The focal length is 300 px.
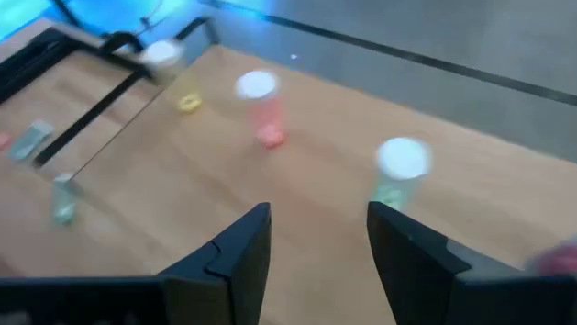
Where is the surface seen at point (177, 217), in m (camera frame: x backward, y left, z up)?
(-0.224, 0.083, -0.041)

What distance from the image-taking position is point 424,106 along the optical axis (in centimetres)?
150.2

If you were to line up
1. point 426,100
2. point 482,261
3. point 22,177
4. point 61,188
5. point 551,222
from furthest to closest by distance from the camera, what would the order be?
point 426,100 > point 22,177 > point 61,188 > point 551,222 > point 482,261

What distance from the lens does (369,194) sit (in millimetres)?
218

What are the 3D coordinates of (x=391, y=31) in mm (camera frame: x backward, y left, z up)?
(-1853, -649, 826)

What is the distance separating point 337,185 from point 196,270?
0.569 ft

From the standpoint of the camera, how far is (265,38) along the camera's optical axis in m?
1.950

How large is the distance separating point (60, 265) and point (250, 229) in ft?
1.338

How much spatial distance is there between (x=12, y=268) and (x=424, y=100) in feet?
5.314

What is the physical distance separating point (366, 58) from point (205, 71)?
1.622 m

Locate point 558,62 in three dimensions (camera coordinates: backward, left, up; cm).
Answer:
(-157.2, -147.4, 54.4)

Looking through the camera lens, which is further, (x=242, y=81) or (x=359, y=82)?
(x=359, y=82)

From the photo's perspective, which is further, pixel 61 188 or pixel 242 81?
pixel 61 188

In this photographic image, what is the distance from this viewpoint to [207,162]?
24.8cm

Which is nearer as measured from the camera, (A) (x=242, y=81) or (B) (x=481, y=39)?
(A) (x=242, y=81)

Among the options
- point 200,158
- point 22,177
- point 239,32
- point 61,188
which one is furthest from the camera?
point 239,32

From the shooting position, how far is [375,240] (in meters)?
0.096

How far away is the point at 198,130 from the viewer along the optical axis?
10.56 inches

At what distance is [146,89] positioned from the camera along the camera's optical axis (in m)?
0.524

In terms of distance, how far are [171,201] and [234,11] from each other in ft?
7.385

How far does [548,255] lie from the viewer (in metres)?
0.162

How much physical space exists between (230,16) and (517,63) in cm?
183.2

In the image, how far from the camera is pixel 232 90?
0.955 feet
